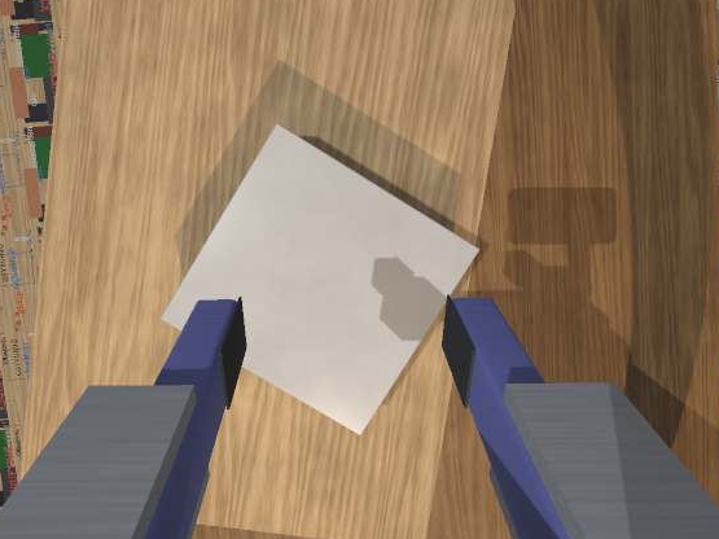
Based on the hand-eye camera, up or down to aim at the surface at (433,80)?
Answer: up
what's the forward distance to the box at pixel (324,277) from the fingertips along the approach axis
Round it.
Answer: roughly 0.15 m
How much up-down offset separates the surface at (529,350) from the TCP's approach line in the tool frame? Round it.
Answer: 0.17 m down
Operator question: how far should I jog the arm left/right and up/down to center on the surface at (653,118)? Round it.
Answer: 0.27 m to the right, 0.03 m up
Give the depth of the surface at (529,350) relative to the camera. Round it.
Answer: roughly 0.38 m
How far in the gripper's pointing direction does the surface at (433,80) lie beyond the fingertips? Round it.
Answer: roughly 0.26 m
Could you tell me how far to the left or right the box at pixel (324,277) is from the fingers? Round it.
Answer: 0.01 m to the left
